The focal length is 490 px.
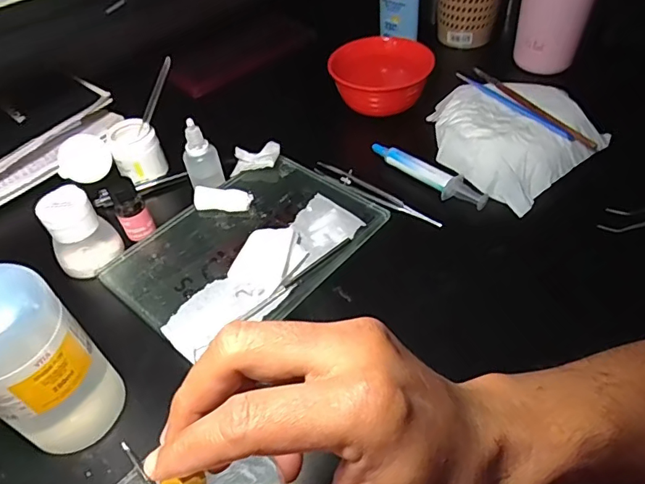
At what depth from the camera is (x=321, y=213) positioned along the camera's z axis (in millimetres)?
421

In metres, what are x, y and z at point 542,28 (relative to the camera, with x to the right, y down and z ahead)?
(0.242, -0.235, 0.532)

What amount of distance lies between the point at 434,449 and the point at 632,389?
11.9 cm

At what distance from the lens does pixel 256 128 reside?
1.858ft

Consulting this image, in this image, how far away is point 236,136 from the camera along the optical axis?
0.559m

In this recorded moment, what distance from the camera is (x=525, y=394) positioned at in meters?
0.222

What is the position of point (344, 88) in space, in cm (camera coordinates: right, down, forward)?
(2.3, -16.2, 52.1)

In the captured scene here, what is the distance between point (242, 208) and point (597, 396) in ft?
1.021

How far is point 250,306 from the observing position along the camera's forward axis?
365 millimetres

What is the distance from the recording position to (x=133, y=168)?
1.561 feet

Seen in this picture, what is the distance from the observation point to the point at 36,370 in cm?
26.0

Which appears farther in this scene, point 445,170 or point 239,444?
point 445,170

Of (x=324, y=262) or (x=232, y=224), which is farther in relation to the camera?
(x=232, y=224)

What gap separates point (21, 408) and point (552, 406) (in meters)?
0.269

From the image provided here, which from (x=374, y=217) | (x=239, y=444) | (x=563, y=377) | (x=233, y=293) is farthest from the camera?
(x=374, y=217)

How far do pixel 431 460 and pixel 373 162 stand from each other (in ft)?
1.255

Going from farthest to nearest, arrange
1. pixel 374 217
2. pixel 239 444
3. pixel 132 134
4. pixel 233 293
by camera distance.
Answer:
pixel 132 134 → pixel 374 217 → pixel 233 293 → pixel 239 444

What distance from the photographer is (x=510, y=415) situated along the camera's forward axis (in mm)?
208

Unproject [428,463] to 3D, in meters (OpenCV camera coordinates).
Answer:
(0.037, 0.077, 0.169)

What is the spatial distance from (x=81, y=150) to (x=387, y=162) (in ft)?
0.930

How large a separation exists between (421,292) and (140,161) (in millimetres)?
292

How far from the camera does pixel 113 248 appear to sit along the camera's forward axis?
0.427 metres

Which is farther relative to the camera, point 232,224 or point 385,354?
point 232,224
